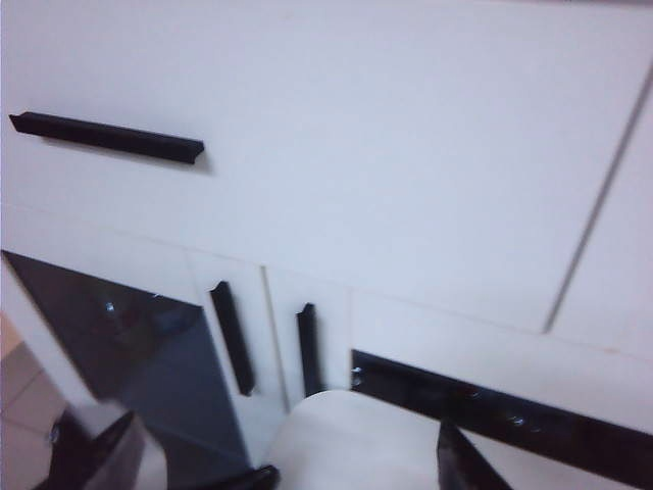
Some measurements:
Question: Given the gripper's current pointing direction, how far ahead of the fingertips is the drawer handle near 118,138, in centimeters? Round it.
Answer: 23

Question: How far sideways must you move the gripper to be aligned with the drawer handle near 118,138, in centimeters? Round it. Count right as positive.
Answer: -13

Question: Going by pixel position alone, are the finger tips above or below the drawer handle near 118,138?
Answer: below

